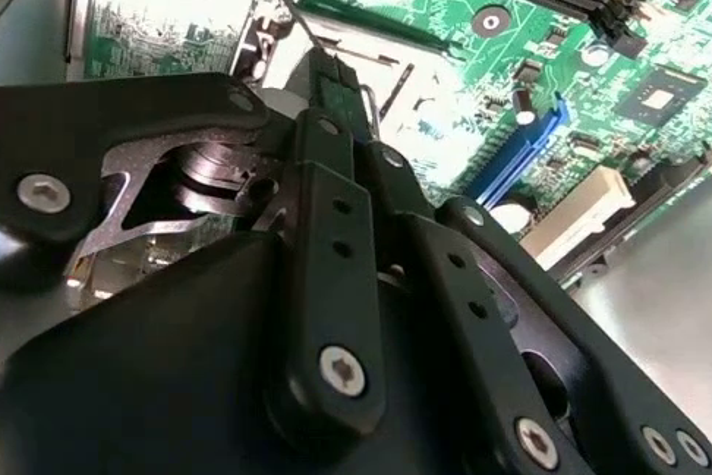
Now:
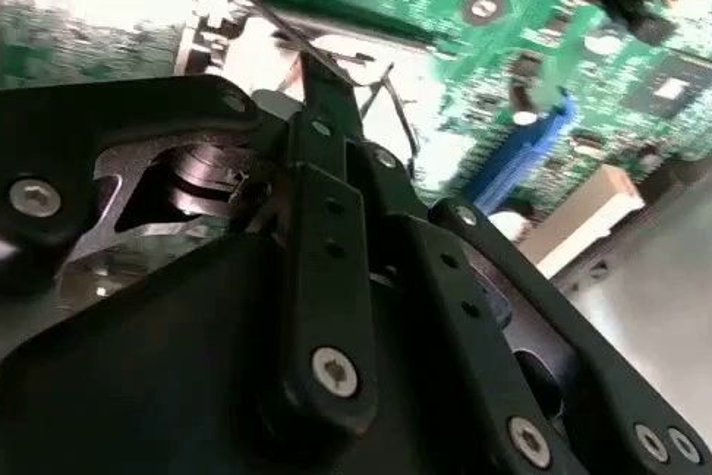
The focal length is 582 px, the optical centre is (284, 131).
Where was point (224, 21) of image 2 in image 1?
[272, 23]
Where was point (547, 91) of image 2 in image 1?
[546, 96]
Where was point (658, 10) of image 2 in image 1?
[635, 29]
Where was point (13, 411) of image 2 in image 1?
on the gripper
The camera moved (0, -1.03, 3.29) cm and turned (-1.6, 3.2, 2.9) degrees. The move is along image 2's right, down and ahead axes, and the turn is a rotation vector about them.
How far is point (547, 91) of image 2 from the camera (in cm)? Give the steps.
In image 1: (546, 96)
Lens distortion: small
Corrected for the turn = (546, 96) rotated by (1.6, -3.2, -2.9) degrees = (506, 69)
Parallax in x = 506 − 547 = -41 px
Pixels from centre = 506 − 284 = 222 px
Depth = (focal length × move right − pixels from centre × move ahead) ÷ parallax = (582 × 0 − 222 × 3.29) ÷ (-41) = (0 − 730.38) ÷ (-41) = -730.38 ÷ (-41) = 17.8 cm
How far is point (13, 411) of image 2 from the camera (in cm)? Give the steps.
In image 1: it moves with the camera, so can't triangulate
Estimated depth ≈ 5.2 cm
